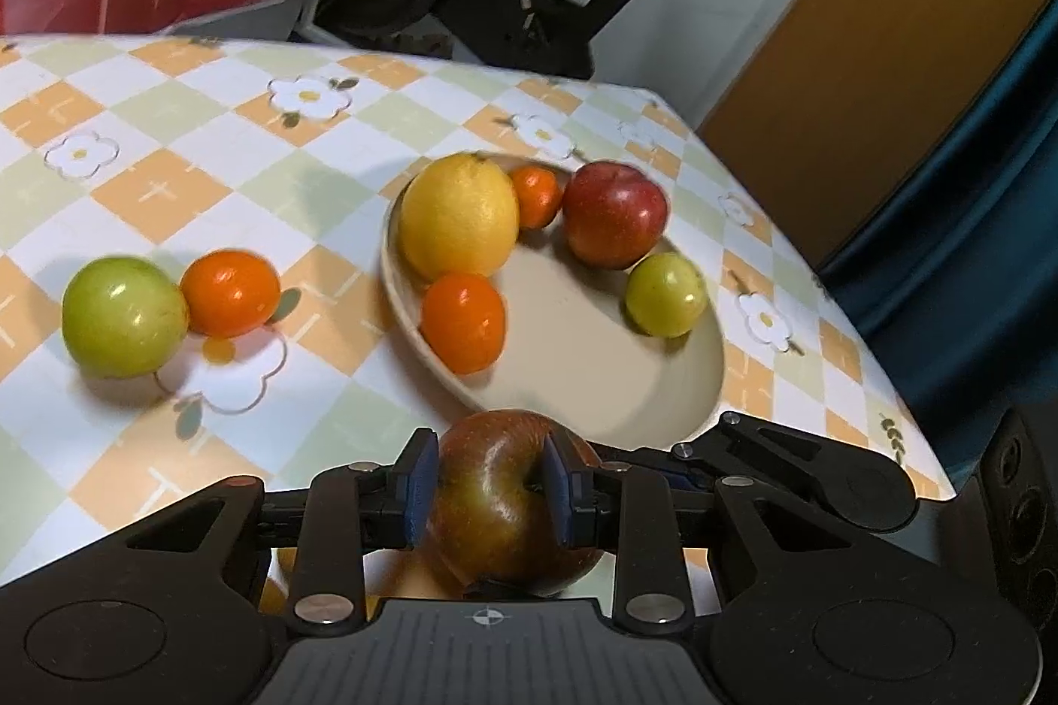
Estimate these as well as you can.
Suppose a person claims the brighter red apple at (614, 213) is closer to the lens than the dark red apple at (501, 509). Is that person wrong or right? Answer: Wrong
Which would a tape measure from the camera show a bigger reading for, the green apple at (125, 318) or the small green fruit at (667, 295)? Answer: The small green fruit
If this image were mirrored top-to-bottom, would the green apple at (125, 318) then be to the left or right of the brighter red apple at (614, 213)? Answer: Left
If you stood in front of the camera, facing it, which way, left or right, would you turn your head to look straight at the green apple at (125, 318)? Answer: Right
